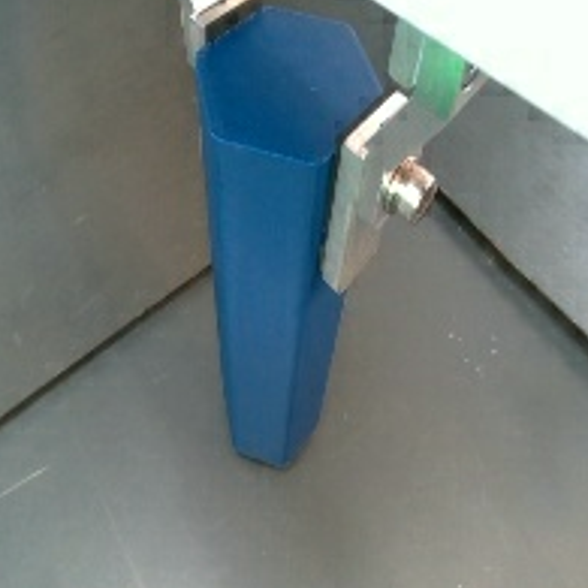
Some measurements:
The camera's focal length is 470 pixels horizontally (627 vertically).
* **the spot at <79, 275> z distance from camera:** 24 cm
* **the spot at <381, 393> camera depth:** 27 cm
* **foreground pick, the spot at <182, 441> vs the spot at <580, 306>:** the spot at <182, 441>
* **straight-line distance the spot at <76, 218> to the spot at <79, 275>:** 2 cm
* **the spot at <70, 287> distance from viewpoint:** 24 cm
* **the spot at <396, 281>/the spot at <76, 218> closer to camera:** the spot at <76, 218>
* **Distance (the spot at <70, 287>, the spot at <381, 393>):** 17 cm
